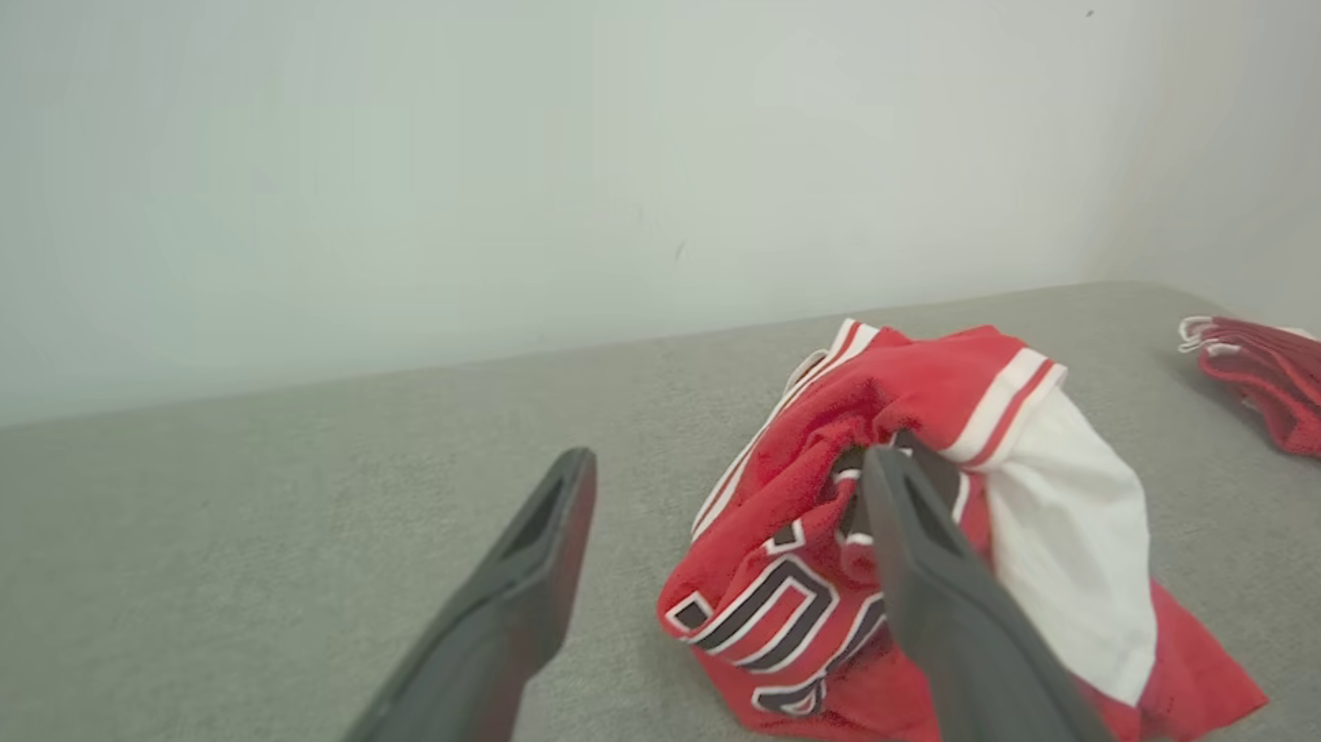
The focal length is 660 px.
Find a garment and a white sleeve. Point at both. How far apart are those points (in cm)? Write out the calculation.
Garment: at (770, 601), depth: about 20.3 cm
White sleeve: at (1067, 505), depth: about 20.1 cm
Difference across the image: about 9.6 cm
Depth difference = 20.3 - 20.1 = 0.2 cm
Total distance = sqrt(difference across the image^2 + depth difference^2) = sqrt(9.6^2 + 0.2^2) = 9.6 cm
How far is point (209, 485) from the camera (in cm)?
29.8
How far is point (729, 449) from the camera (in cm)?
33.9
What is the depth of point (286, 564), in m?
0.262
